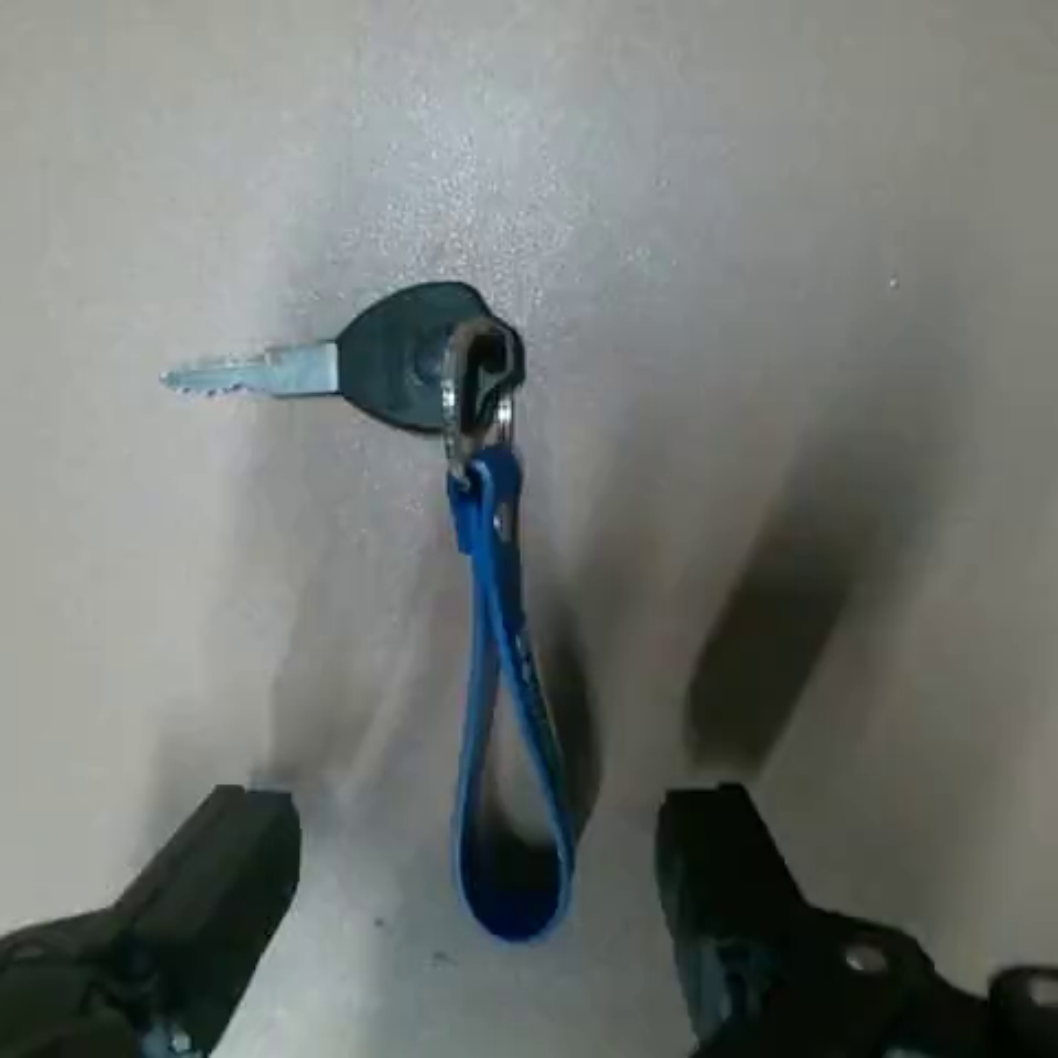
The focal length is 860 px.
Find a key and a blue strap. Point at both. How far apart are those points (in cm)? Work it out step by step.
Key: at (380, 364), depth ≈ 15.5 cm
Blue strap: at (516, 882), depth ≈ 17.4 cm
Difference across the image ≈ 10.5 cm
Depth difference = 17.4 - 15.5 = 1.9 cm
Straight-line distance = √(difference across the image² + depth difference²) = √(10.5² + 1.9²) = 10.7 cm
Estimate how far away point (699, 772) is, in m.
0.17
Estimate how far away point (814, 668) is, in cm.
16.7
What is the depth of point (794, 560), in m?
0.16
